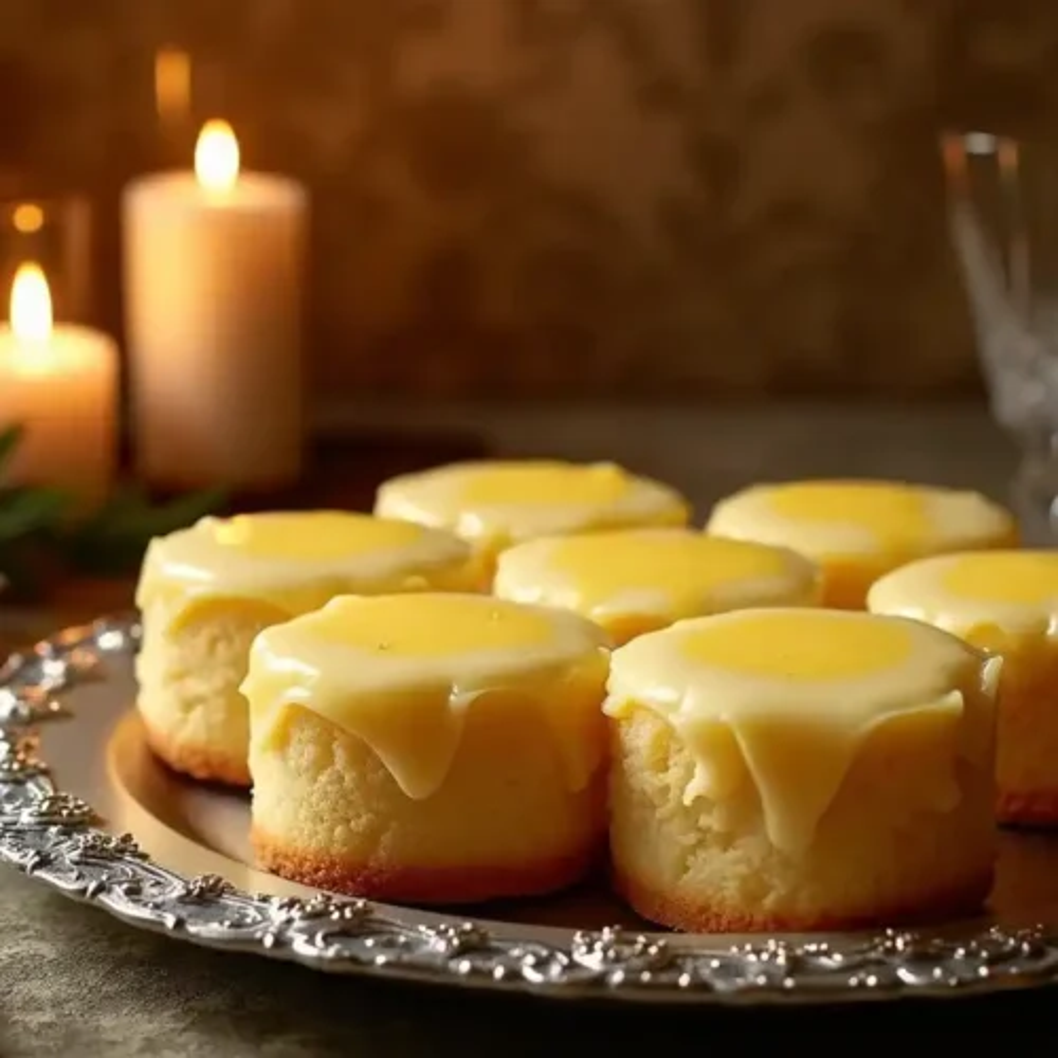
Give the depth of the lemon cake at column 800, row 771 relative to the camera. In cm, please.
The camera is 75.9 centimetres from the lemon cake at column 800, row 771.
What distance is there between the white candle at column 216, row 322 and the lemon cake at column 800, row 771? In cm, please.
It's about 44.4 centimetres.
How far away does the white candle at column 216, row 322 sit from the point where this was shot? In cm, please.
About 115.7 centimetres.
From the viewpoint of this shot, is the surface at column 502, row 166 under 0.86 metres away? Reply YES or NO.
NO
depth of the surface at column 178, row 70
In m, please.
Depth: 1.230 metres.
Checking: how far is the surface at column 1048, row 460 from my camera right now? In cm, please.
Roughly 119.4 centimetres from the viewpoint.
